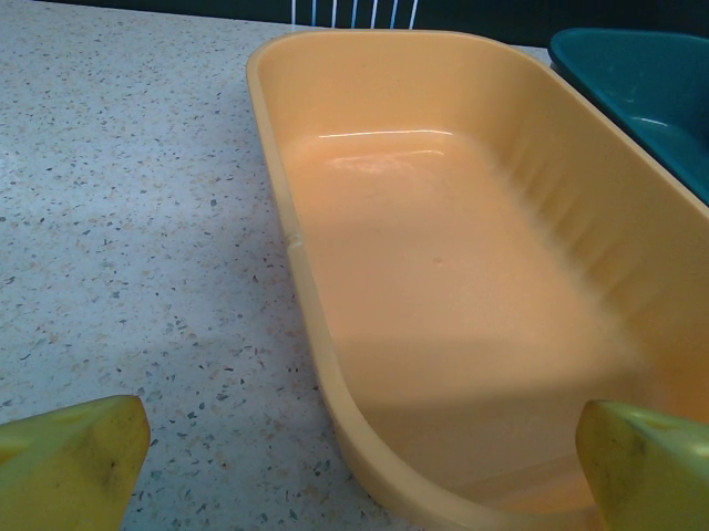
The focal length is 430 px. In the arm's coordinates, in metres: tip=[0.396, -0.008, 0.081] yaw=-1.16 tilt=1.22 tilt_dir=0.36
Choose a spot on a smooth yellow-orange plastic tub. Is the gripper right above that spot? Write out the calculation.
Smooth yellow-orange plastic tub: at (501, 264)
Going straight down, the gripper lands at: (358, 429)
Gap right in the picture ≈ 0.080 m
Gap up in the picture ≈ 0.110 m
Picture right, in the arm's axes = (cos(yaw), sin(yaw)) = (cos(-1.16), sin(-1.16)) = (0.399, -0.917)
Picture up, in the arm's axes = (-sin(yaw), cos(yaw)) = (0.917, 0.399)
Move = gap right × picture right + gap up × picture up = 0.080 × (0.399, -0.917) + 0.110 × (0.917, 0.399) = (0.133, -0.029) m
New position = tip + move = (0.396, -0.008) + (0.133, -0.029) = (0.529, -0.037) m
Length of the move = √(0.133² + (-0.029)²) = 0.136 m
Lined up (within 0.02 m)? 0.136 ≥ 0.02, so no
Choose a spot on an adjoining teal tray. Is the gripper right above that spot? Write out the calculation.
Adjoining teal tray: at (646, 77)
Going straight down, the gripper lands at: (358, 429)
Gap right in the picture ≈ 0.213 m
Gap up in the picture ≈ 0.277 m
Picture right, in the arm's axes = (cos(yaw), sin(yaw)) = (cos(-1.16), sin(-1.16)) = (0.399, -0.917)
Picture up, in the arm's axes = (-sin(yaw), cos(yaw)) = (0.917, 0.399)
Move = gap right × picture right + gap up × picture up = 0.213 × (0.399, -0.917) + 0.277 × (0.917, 0.399) = (0.339, -0.085) m
New position = tip + move = (0.396, -0.008) + (0.339, -0.085) = (0.735, -0.093) m
Length of the move = √(0.339² + (-0.085)²) = 0.349 m
Lined up (within 0.02 m)? 0.349 ≥ 0.02, so no
